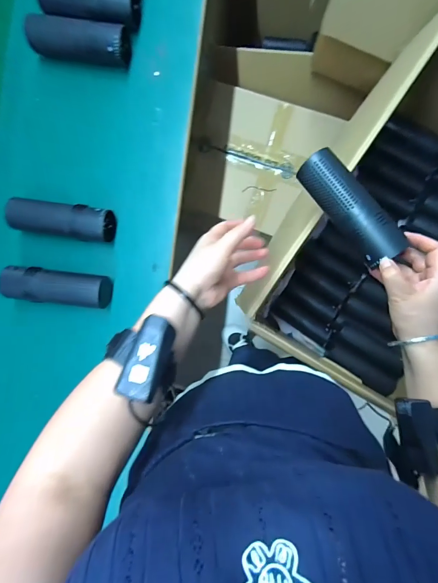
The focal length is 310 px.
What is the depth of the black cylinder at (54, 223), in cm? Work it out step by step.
Edge pixels: (4, 210), (116, 228)
Actual span ≈ 19.0 cm
Span in pixels = √((116 − 4)² + (228 − 210)²) = 113 px
Depth = focal length × actual span ÷ span in pixels = 310 × 19.0 ÷ 113 = 52.1 cm
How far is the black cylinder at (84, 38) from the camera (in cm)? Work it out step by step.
Edge pixels: (24, 33), (131, 48)
Actual span ≈ 18.5 cm
Span in pixels = √((131 − 24)² + (48 − 33)²) = 108 px
Depth = focal length × actual span ÷ span in pixels = 310 × 18.5 ÷ 108 = 53.1 cm
